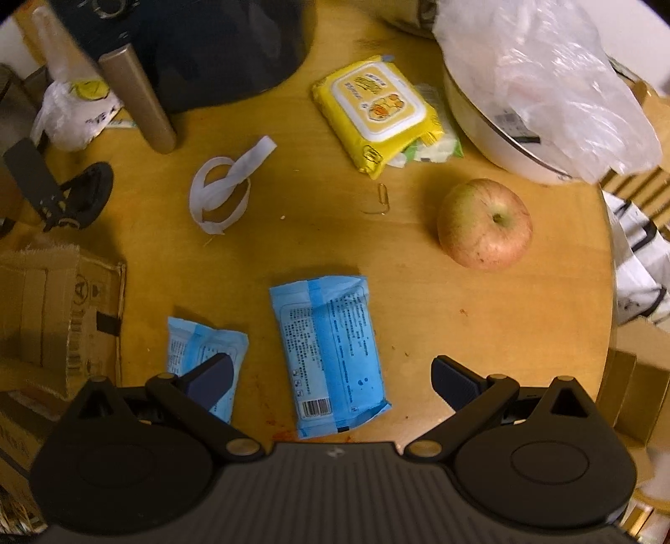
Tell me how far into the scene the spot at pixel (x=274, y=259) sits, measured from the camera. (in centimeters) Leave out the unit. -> 25.9
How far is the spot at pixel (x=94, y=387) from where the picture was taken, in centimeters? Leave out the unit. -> 6.5
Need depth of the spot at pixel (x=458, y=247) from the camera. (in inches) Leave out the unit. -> 8.6
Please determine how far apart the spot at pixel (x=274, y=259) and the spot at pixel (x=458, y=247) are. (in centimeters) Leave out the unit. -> 15.0
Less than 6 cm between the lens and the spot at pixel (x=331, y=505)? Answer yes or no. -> Yes.
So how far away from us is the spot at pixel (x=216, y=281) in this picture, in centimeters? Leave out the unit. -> 25.5
